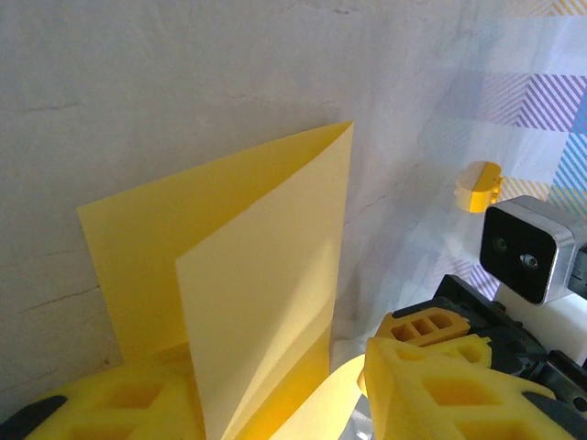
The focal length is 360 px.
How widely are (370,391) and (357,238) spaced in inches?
3.67

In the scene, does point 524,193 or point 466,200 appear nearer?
point 466,200

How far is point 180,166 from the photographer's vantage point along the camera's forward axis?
8.0 cm

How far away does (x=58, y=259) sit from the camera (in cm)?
6.5

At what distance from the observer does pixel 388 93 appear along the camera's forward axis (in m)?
0.16

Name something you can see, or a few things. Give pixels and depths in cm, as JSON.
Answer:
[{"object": "small orange-yellow block", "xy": [479, 186], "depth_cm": 41.8}]

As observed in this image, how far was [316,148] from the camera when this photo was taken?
115 mm

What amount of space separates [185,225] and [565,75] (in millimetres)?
727

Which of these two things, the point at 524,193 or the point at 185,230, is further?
the point at 524,193

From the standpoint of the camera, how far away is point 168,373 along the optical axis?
0.236 ft

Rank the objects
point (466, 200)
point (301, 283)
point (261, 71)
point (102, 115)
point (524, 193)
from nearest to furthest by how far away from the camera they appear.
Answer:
point (102, 115) → point (261, 71) → point (301, 283) → point (466, 200) → point (524, 193)

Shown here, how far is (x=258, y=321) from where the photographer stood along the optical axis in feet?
0.31

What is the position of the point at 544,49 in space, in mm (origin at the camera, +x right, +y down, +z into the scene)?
(424, -284, 590)

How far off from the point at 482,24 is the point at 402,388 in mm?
277

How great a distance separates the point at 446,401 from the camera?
0.238ft

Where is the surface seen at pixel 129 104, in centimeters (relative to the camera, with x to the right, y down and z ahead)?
(-3.0, -2.2, 6.7)

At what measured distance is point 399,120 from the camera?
0.18m

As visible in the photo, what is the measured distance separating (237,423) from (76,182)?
0.252 feet
